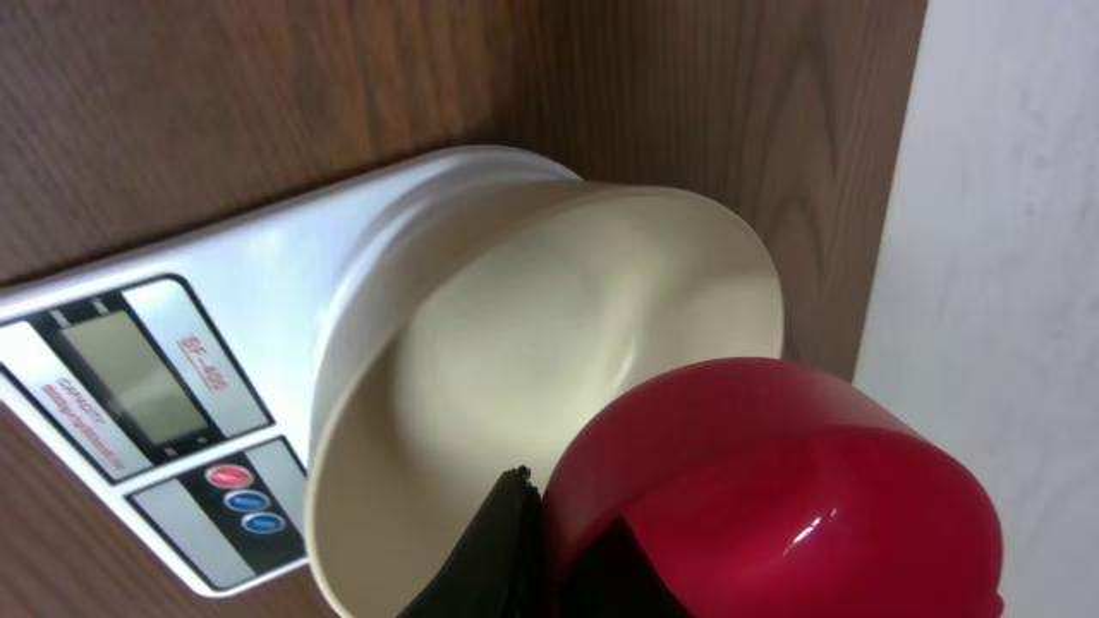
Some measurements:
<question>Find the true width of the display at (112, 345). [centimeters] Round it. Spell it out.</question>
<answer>two centimetres</answer>
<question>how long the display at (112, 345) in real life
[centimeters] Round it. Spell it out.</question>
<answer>five centimetres</answer>
